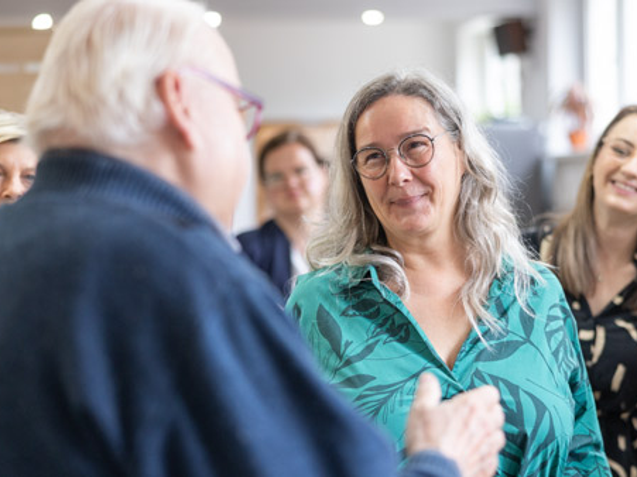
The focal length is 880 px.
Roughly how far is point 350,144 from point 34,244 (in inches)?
46.7

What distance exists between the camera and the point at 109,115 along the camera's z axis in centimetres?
94

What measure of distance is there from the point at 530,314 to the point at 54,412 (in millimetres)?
1184

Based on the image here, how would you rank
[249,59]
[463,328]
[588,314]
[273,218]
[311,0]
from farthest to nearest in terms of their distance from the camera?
[249,59] → [311,0] → [273,218] → [588,314] → [463,328]

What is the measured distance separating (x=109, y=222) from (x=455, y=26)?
32.2ft

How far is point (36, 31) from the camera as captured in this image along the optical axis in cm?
650

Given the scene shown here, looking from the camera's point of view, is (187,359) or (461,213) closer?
(187,359)

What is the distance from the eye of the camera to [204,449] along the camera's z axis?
2.80 ft

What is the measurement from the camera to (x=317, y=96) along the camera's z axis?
401 inches

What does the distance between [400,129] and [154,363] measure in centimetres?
114

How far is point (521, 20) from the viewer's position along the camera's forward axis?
7337 millimetres

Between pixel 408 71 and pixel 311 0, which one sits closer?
pixel 408 71

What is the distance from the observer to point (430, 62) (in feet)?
33.5

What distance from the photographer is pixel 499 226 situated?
1960mm

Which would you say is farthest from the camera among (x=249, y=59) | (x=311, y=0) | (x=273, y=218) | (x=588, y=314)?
(x=249, y=59)

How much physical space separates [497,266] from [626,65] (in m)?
5.17

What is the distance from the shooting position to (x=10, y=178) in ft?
7.47

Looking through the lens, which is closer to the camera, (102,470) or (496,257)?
(102,470)

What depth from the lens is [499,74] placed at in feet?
30.5

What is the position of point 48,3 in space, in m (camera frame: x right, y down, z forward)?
(-1.98, -1.72, 6.47)

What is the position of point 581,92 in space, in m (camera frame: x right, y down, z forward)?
(1.91, -1.07, 6.36)

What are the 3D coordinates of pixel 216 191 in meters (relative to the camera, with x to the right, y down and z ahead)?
(-0.11, -0.05, 0.99)

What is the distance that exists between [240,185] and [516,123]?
5918 mm
